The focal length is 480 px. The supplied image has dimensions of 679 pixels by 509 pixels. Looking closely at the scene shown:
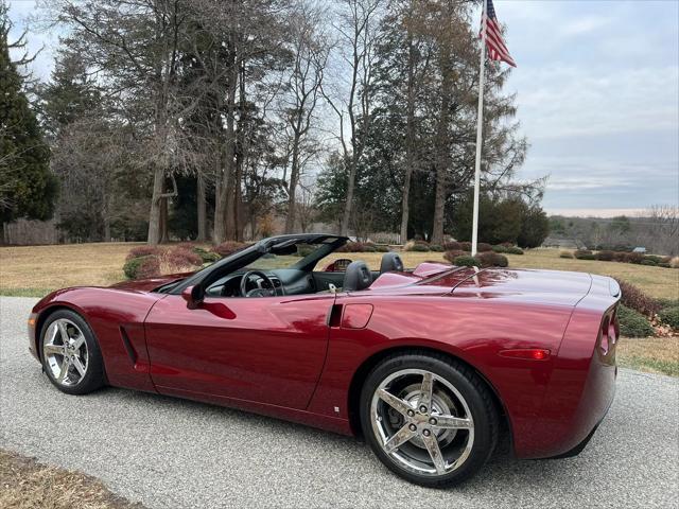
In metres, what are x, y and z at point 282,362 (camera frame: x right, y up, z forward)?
(-0.32, -0.60, 2.67)

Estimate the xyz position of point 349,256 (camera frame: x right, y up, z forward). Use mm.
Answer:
(433, -68, 20516)

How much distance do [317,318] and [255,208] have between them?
3606cm

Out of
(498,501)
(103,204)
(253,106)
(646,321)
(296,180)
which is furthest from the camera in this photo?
(103,204)

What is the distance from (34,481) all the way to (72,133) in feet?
72.2

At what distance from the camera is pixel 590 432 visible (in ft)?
7.38

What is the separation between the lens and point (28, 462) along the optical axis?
99.7 inches

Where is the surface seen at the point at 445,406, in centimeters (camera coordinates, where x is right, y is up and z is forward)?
(52, -74, 234)

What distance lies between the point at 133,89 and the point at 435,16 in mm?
18250

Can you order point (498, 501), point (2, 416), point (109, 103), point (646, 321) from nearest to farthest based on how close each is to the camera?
point (498, 501) < point (2, 416) < point (646, 321) < point (109, 103)

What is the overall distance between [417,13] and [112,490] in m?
31.6

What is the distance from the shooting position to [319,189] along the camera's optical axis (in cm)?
4159

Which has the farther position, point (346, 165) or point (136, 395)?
point (346, 165)

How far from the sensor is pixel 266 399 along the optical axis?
9.12ft

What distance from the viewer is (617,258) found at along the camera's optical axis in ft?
74.9

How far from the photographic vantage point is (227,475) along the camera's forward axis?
2.46 meters

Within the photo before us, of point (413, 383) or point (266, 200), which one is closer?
point (413, 383)

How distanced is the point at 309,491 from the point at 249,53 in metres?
23.9

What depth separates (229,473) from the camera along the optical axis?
248 centimetres

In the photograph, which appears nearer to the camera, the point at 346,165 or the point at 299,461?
the point at 299,461

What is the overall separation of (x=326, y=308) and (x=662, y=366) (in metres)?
4.15

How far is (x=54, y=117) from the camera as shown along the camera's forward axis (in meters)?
32.3

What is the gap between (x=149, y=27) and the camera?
68.7 ft
